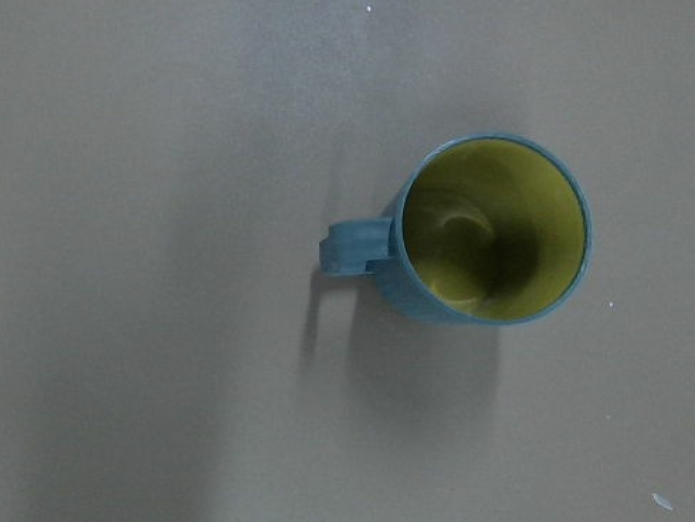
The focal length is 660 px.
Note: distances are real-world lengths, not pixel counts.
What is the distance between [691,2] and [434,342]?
10.42 inches

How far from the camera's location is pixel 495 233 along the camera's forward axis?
0.361m

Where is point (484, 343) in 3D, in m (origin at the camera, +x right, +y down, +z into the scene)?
(0.075, 0.046, 0.368)

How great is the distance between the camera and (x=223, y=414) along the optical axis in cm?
34.4

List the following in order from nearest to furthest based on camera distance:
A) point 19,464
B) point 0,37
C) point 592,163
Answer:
point 19,464
point 0,37
point 592,163

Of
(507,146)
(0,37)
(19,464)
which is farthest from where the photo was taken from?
(0,37)

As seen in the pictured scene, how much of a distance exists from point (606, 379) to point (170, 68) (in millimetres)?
298

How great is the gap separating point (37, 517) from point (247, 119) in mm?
234

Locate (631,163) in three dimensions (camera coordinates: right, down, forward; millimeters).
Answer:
(166, -57, 392)

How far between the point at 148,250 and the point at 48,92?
0.339ft

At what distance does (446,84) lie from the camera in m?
0.382

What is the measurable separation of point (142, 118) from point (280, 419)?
0.591 ft

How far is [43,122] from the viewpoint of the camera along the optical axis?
13.66 inches

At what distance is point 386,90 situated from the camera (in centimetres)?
37.6

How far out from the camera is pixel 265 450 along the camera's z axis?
0.345 meters

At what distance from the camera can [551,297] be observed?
29.8 cm

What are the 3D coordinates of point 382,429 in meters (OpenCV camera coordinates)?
(0.018, 0.090, 0.355)

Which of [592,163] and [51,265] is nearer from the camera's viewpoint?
[51,265]

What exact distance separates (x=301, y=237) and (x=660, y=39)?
25.0 cm

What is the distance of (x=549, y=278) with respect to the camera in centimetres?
31.3

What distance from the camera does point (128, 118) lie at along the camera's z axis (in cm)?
35.4

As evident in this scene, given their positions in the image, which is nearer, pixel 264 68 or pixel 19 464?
pixel 19 464

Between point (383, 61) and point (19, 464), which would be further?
point (383, 61)
